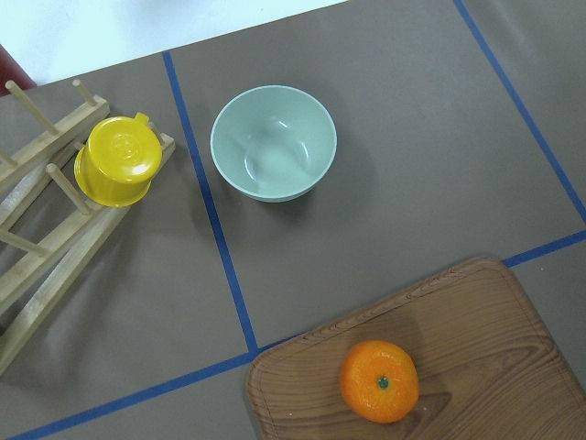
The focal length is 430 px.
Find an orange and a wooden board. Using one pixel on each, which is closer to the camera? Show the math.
Orange: at (379, 382), depth: about 36.6 cm
Wooden board: at (495, 376), depth: about 41.7 cm
Depths: 36.6 < 41.7
Closer: orange
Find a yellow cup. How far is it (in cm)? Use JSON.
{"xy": [119, 160], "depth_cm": 38.8}
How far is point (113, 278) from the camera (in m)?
0.46
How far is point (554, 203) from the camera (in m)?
0.49
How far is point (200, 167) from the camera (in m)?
0.50
